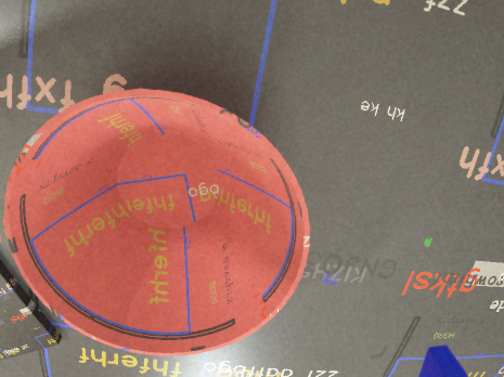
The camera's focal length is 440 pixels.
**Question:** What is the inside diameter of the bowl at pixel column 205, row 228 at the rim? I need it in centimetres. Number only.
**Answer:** 15.5

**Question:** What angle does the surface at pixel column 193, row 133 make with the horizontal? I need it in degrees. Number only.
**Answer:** 55

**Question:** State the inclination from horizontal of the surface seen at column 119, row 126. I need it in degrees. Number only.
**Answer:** 58

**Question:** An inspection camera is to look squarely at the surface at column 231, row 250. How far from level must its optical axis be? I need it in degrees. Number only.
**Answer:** 33

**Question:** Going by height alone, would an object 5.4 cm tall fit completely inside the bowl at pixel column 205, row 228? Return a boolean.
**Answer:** True

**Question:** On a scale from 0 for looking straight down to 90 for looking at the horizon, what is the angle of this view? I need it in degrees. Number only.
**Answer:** 26

